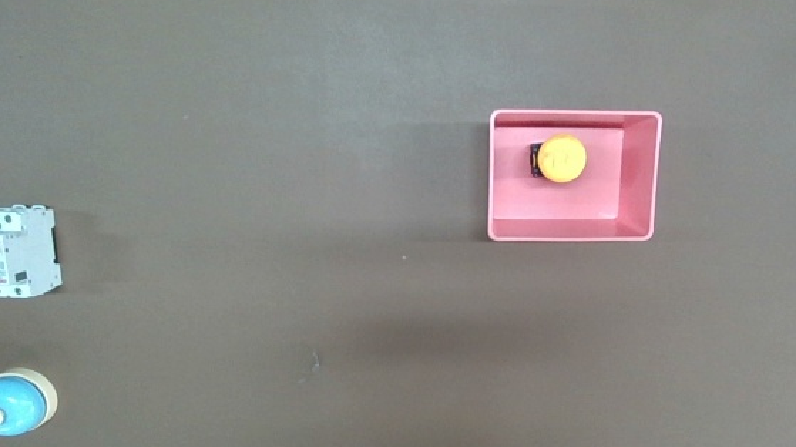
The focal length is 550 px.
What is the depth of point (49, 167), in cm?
50.6
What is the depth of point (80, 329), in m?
0.540
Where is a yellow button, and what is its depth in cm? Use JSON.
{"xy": [561, 154], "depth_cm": 44.4}
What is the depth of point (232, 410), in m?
0.567
